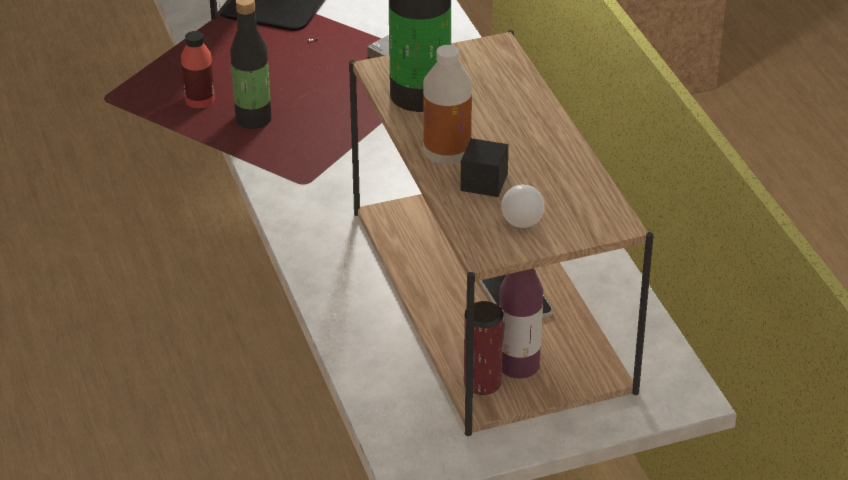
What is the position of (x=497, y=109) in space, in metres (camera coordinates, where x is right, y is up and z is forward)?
(0.105, 0.186, 2.785)

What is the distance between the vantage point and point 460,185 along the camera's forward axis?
2.631 metres

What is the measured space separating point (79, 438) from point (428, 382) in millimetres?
1188

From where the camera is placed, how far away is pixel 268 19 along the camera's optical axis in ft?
11.413

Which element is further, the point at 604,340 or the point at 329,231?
the point at 329,231

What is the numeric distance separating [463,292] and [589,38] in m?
0.747

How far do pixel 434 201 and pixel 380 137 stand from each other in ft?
2.022

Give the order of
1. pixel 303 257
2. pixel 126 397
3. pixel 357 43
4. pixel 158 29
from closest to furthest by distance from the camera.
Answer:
pixel 303 257
pixel 357 43
pixel 126 397
pixel 158 29

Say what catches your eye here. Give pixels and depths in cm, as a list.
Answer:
- cube [484, 167]: 260.0 cm

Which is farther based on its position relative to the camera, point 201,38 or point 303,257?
point 201,38

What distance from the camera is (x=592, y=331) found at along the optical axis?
111.20 inches

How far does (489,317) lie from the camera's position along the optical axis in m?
2.646

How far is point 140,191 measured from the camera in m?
4.331

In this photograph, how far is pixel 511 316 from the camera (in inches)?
105.48

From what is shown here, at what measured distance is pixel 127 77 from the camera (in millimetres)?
4679

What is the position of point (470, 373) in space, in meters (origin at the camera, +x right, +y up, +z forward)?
(0.062, -0.178, 2.604)

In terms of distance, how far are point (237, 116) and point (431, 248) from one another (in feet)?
1.537

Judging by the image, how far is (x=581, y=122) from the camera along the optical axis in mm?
3584
